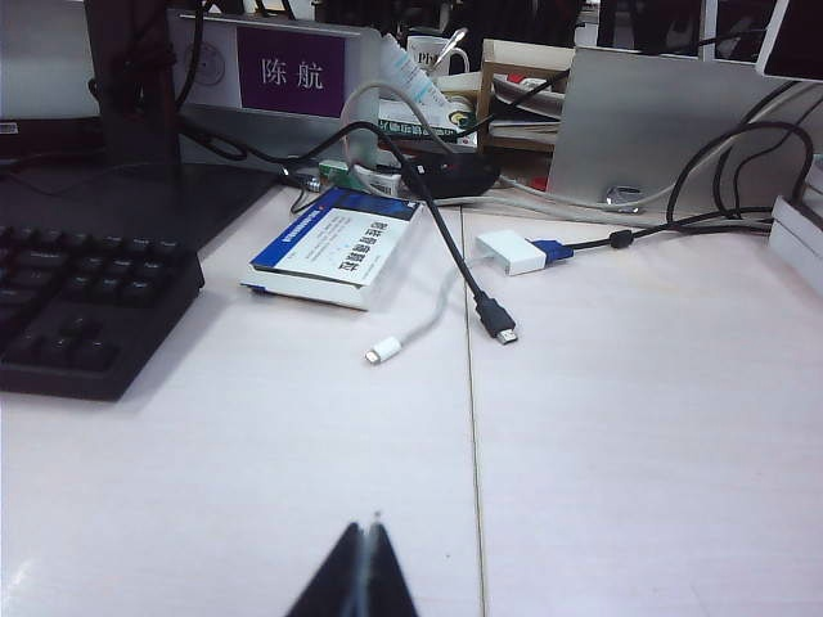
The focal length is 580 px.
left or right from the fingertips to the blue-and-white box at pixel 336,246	left
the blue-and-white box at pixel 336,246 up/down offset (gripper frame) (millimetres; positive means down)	105
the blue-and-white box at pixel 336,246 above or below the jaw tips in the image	above
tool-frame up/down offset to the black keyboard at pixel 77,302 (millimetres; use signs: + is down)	92
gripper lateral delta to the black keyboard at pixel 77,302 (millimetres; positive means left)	206
